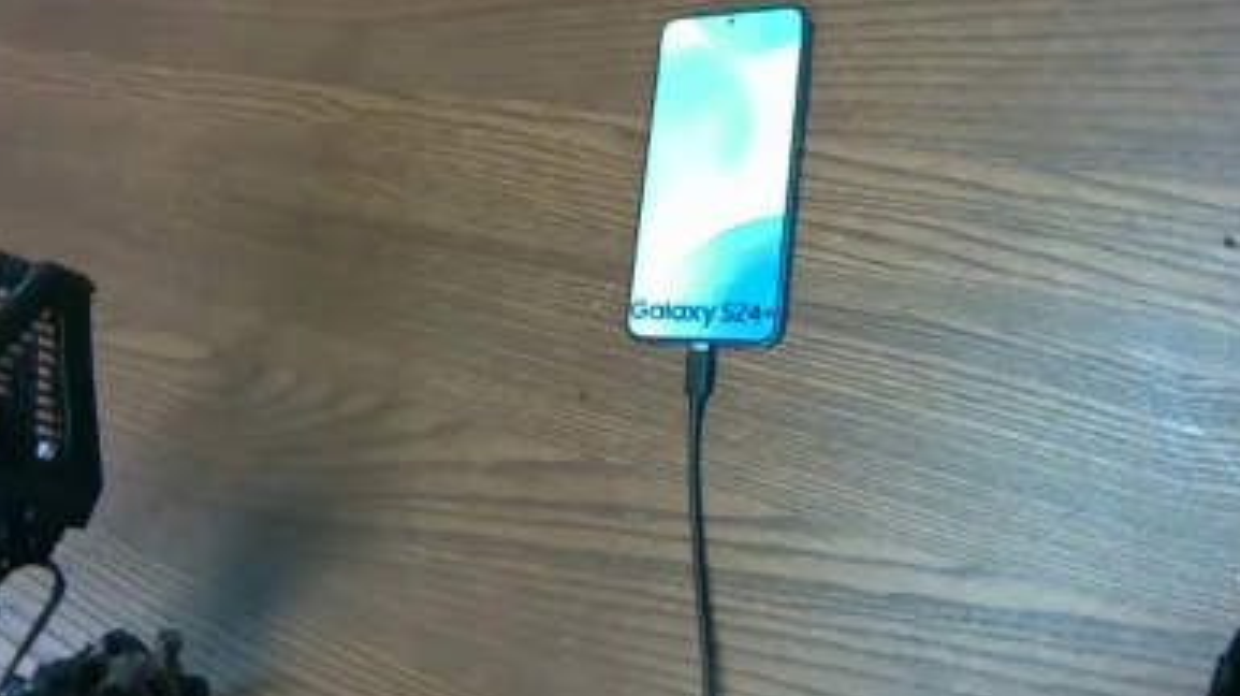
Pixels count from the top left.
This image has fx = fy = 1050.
The longest measurement of the phone is around 0.158 metres.
In camera coordinates, the phone has a depth of 0.489 metres.
